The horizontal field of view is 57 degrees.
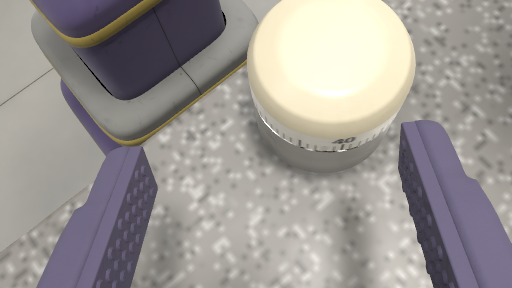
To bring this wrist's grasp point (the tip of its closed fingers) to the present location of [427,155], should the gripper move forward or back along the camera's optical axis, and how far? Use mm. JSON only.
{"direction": "back", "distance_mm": 21}

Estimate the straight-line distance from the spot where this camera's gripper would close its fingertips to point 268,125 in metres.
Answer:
0.05

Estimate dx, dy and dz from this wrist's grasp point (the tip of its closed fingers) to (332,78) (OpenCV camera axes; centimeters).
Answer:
(2.2, -2.6, 3.0)

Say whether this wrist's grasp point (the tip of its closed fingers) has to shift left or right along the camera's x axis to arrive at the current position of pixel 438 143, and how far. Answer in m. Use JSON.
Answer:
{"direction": "right", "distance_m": 0.039}

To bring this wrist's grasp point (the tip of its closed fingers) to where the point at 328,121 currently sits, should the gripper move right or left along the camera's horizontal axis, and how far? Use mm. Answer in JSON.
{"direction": "right", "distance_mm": 20}

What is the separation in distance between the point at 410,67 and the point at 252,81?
56mm

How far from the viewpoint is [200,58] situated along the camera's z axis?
1.559 ft

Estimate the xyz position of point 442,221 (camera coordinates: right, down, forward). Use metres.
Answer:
(0.037, 0.016, 0.094)

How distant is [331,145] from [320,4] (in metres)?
0.05

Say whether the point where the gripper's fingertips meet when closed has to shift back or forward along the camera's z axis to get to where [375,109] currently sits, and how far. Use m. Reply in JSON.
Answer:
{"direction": "forward", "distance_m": 0.029}

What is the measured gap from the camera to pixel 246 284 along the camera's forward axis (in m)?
0.20

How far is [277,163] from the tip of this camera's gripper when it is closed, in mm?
86

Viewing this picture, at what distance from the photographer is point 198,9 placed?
425 millimetres

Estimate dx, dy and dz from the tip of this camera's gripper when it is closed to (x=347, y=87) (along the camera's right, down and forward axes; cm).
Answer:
(2.7, -2.3, 2.8)

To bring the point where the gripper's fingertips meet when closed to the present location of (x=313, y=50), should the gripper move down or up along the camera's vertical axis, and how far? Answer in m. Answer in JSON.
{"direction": "up", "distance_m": 0.036}

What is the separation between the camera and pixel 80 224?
0.11m

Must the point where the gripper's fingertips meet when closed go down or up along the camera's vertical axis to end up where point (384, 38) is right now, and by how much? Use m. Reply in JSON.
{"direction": "up", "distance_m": 0.040}

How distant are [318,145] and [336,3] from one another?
0.170ft

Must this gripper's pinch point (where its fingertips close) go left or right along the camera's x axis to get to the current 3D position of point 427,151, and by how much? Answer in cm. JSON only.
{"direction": "right", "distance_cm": 3.6}

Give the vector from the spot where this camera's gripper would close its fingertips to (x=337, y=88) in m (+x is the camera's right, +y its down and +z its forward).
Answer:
(0.023, -0.022, 0.028)
